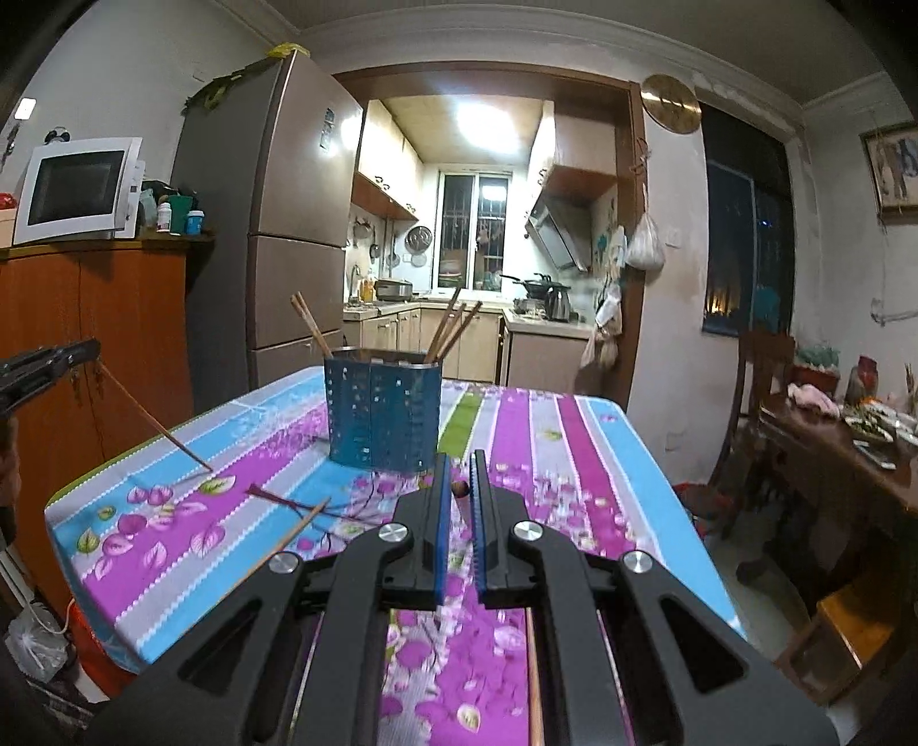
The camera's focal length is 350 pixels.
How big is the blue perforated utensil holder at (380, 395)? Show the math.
Real size ≈ 15.6 cm
Opposite edges: (377, 469), (384, 350)
Size in pixels = √((384 - 377)² + (469 - 350)²) = 119 px
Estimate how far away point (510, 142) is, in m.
2.62
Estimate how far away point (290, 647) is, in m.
0.05
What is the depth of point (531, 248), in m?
3.48
